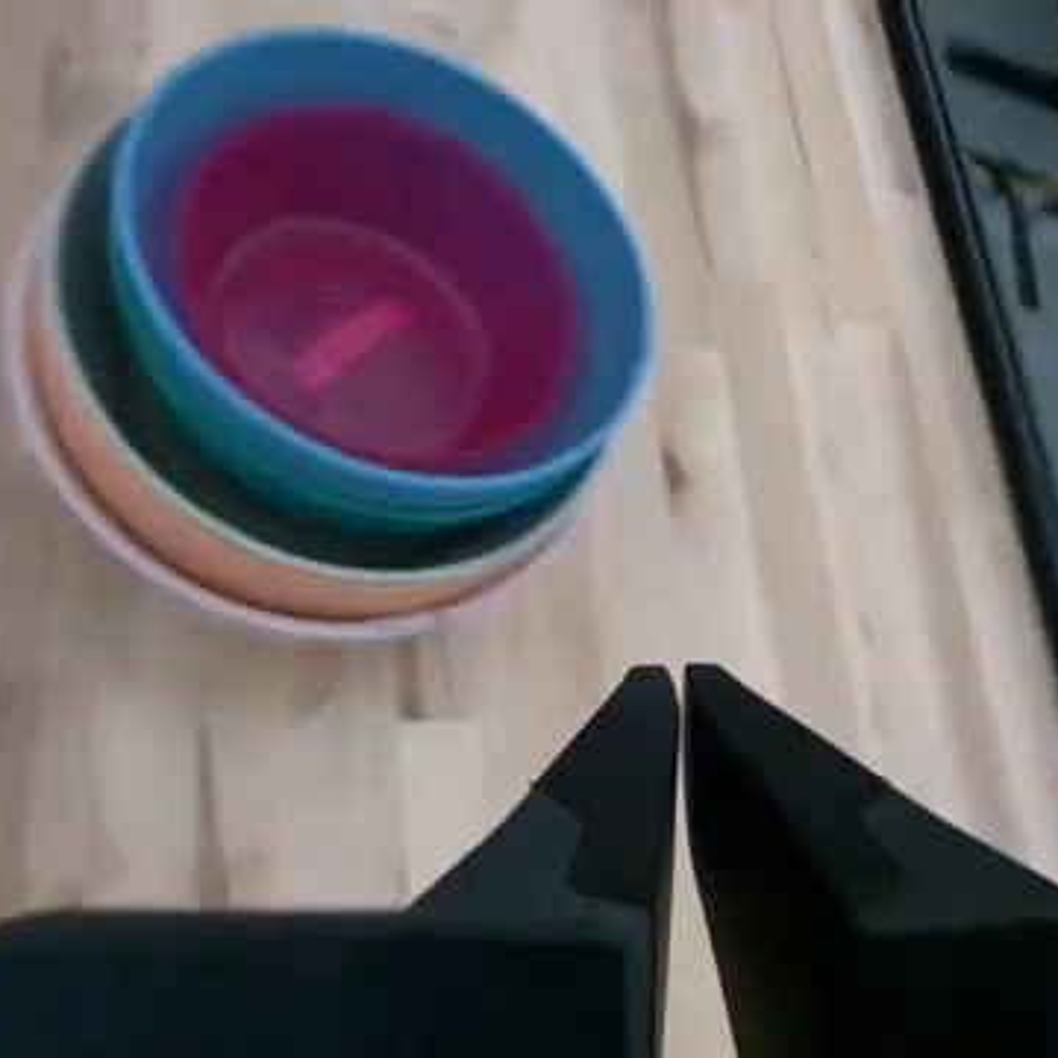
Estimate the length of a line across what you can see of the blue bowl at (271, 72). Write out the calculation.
Actual span ≈ 14.8 cm
Edges: (116, 280), (645, 280)
Span in the image = 645 - 116 = 529 px
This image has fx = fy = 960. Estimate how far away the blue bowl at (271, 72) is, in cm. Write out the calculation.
Depth = focal length × actual span / span in the image = 960 × 14.8 / 529 = 26.9 cm
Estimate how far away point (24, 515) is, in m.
0.33
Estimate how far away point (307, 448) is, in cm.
22.4
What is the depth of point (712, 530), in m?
0.45
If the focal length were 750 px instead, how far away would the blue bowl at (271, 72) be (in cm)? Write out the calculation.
Depth = focal length × actual span / span in the image = 750 × 14.8 / 529 = 21.0 cm
